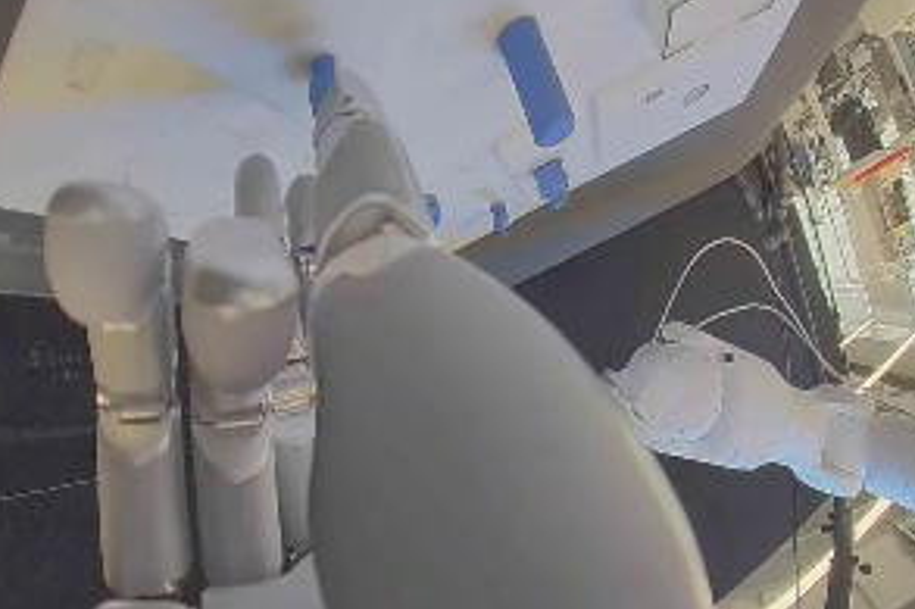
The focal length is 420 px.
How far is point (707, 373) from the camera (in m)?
0.349
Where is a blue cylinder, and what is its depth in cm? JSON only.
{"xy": [526, 51], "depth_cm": 14.4}
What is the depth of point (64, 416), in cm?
56.6
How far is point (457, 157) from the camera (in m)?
0.251
